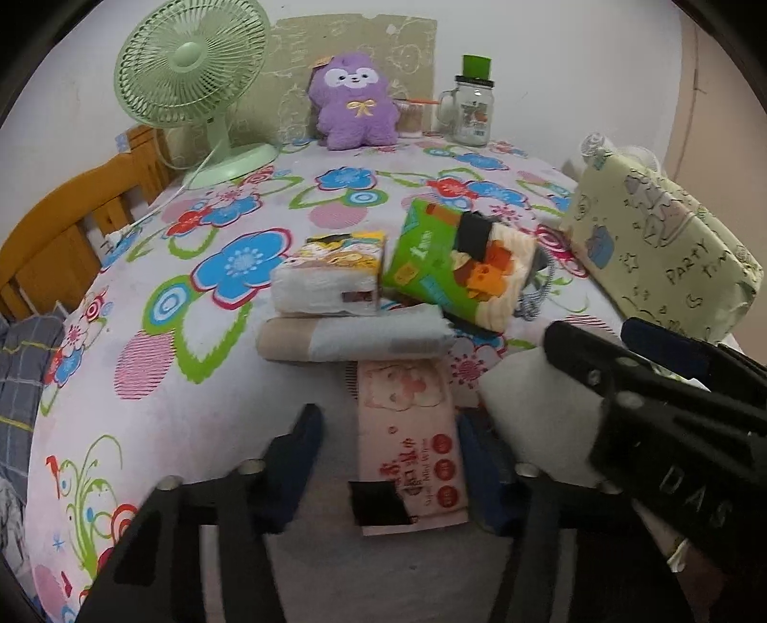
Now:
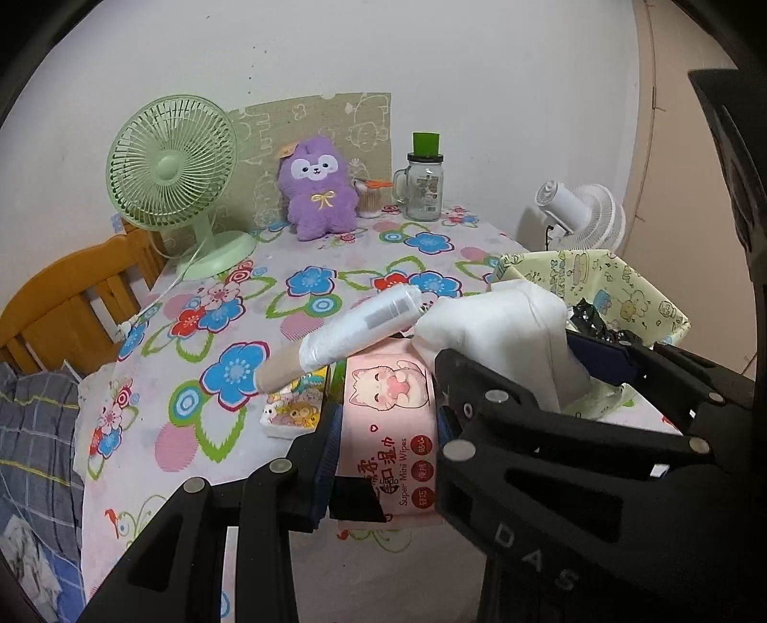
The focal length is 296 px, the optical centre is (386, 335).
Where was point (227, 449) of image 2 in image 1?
[215, 362]
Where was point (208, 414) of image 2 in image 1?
[196, 316]
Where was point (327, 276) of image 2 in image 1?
[367, 174]
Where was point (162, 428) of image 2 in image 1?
[131, 340]
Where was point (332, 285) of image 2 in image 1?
[374, 182]
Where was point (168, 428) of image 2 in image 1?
[138, 339]
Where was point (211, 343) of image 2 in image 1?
[213, 237]
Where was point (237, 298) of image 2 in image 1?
[252, 195]
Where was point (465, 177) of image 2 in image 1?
[509, 115]
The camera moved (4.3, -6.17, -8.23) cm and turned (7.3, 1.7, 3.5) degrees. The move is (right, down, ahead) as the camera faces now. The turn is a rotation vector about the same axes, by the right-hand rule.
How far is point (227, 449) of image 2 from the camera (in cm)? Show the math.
Match in image 1: (215, 362)
Lens distortion: too large to triangulate
Depth ≈ 22.0 cm
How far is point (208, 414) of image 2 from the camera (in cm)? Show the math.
Match in image 1: (196, 316)
Lens distortion: too large to triangulate
Depth ≈ 24.4 cm
